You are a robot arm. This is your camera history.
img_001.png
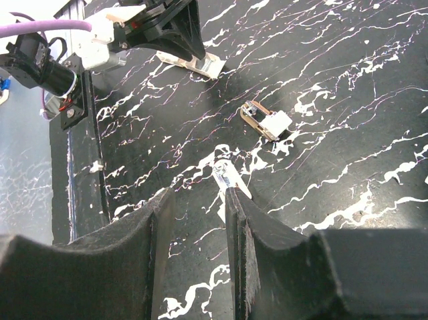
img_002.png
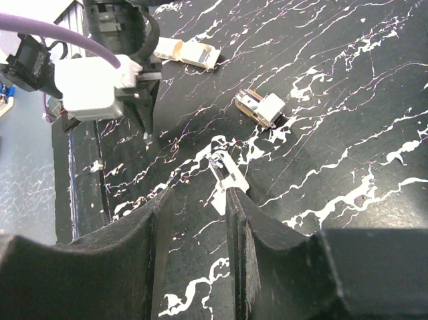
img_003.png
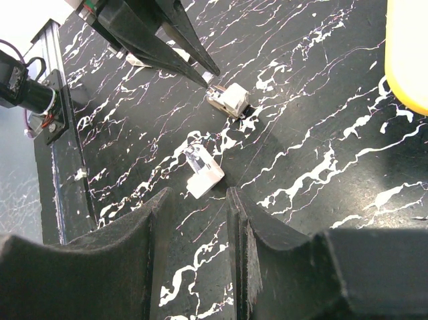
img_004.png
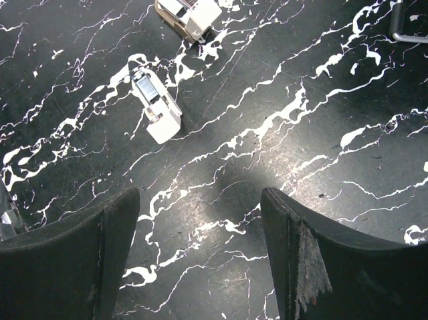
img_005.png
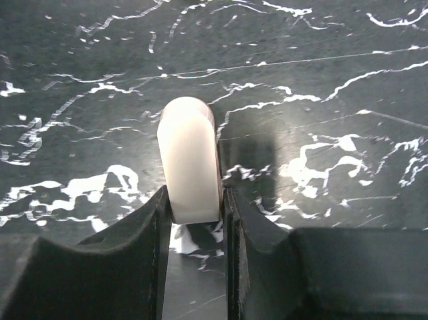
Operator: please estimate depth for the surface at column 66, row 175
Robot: 0.17 meters
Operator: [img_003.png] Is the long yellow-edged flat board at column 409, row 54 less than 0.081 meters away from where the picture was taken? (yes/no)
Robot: no
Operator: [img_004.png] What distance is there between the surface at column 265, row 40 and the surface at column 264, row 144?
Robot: 0.10 meters
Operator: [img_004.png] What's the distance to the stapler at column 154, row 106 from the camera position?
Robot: 0.25 meters
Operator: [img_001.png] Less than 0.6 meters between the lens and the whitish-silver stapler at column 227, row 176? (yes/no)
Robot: yes
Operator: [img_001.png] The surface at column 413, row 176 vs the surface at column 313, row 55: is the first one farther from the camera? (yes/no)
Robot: no
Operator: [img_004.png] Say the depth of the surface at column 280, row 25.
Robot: 0.25 meters
